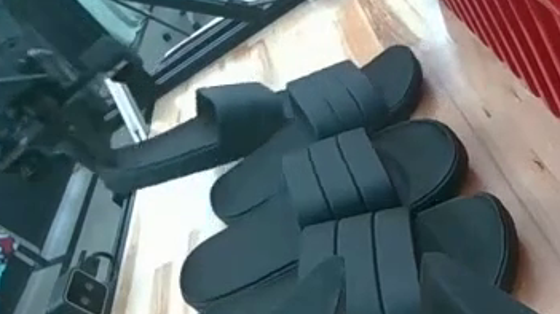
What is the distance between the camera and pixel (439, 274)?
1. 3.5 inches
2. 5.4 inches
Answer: 1. 3.5 inches
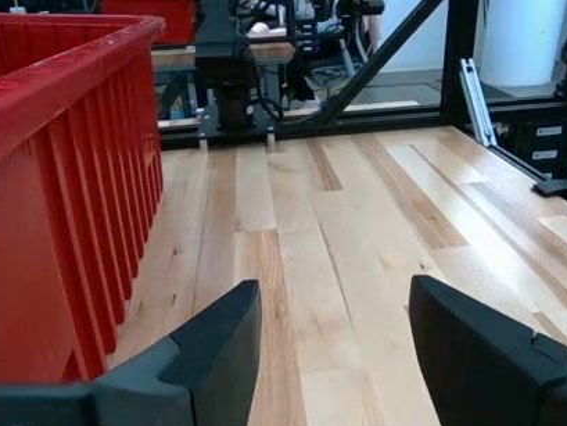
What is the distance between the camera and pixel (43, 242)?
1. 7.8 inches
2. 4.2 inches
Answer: 1. 7.8 inches
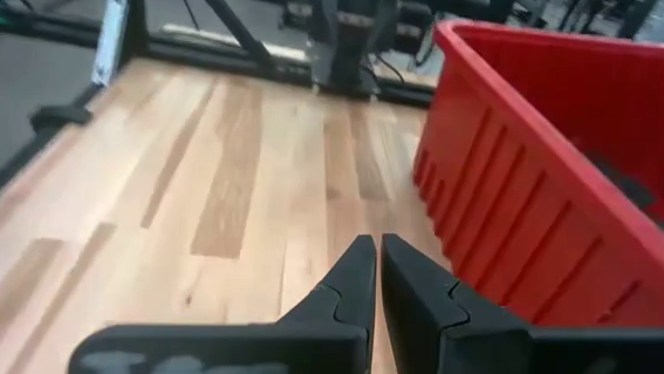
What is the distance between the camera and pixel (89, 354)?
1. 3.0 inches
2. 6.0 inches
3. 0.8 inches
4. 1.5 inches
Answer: 4. 1.5 inches
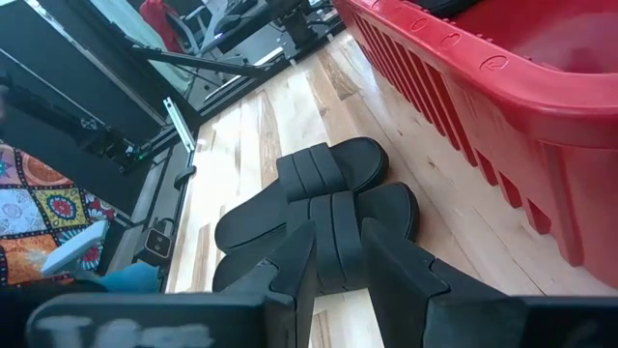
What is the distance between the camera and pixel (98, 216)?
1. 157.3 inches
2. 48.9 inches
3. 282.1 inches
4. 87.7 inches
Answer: 4. 87.7 inches
